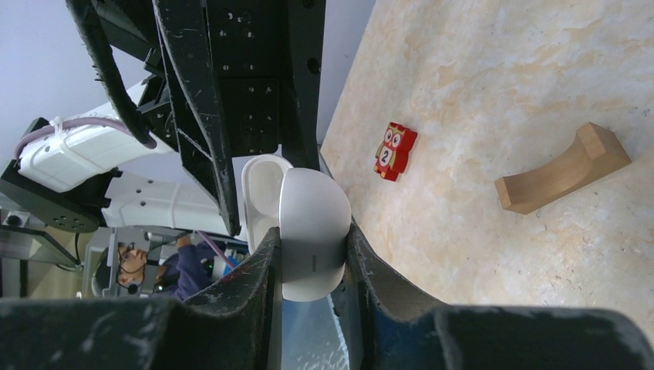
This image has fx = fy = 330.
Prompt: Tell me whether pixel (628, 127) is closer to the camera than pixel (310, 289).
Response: No.

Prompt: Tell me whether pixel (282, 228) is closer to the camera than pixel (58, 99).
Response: Yes.

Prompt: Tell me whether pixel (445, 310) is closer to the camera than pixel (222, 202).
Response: Yes.

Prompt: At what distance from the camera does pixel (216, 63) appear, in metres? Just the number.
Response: 0.180

